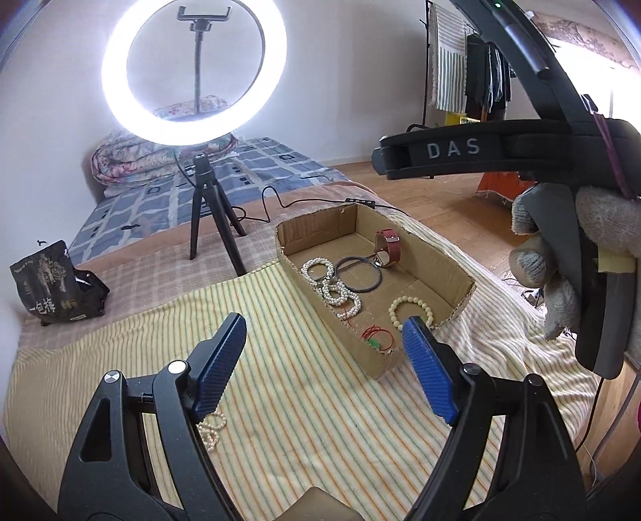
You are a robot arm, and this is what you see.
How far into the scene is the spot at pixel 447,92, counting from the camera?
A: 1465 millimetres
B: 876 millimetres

A: 1465 millimetres

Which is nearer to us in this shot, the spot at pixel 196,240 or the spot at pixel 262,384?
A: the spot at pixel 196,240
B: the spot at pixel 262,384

B: the spot at pixel 262,384

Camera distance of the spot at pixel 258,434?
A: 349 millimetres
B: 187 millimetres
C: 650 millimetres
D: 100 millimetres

B: 187 millimetres

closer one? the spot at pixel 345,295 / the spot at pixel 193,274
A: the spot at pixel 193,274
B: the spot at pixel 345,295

B: the spot at pixel 345,295

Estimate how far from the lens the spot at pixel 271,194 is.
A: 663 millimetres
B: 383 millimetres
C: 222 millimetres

A: 663 millimetres

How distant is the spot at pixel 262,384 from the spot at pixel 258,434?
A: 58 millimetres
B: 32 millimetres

A: 58 millimetres

